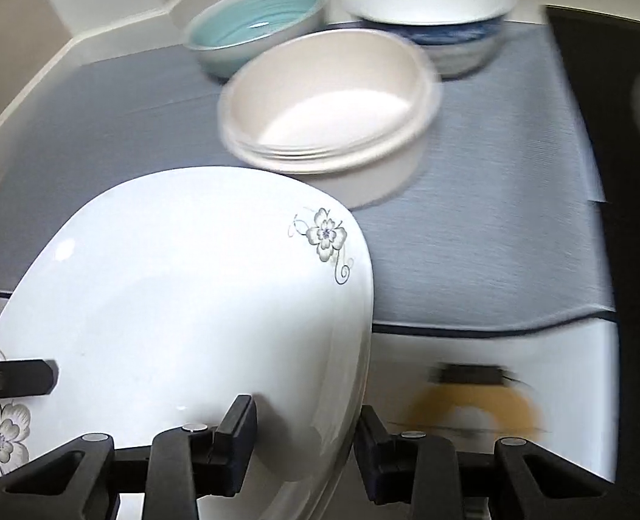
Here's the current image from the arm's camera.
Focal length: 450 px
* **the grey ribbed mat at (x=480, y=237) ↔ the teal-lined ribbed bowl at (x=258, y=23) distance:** 289 millimetres
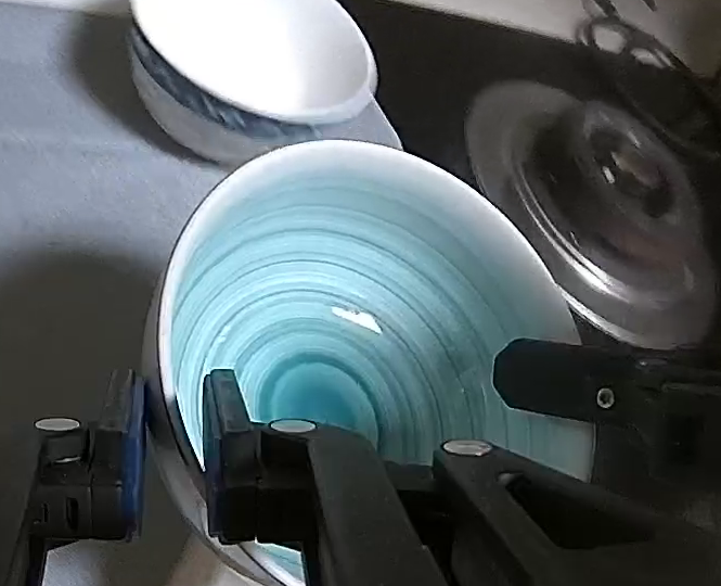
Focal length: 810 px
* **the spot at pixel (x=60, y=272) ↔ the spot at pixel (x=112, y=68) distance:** 124 millimetres
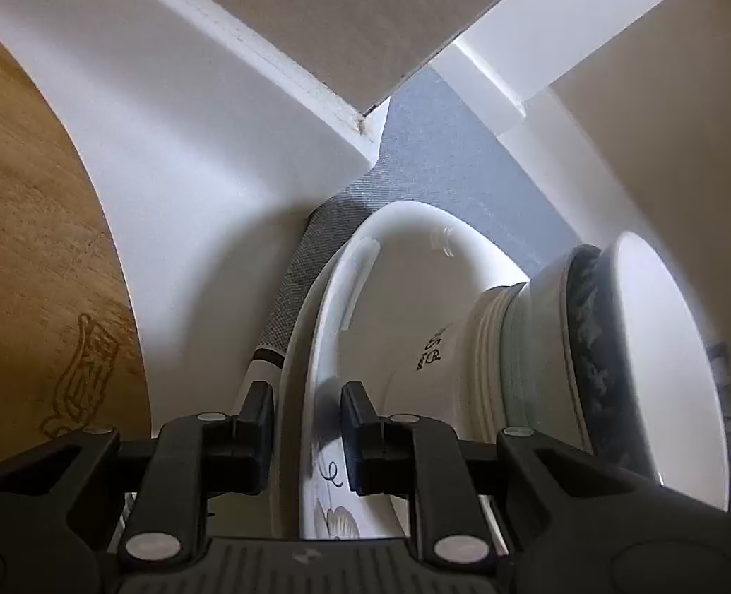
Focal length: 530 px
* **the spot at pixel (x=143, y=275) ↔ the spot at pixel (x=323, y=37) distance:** 110 millimetres
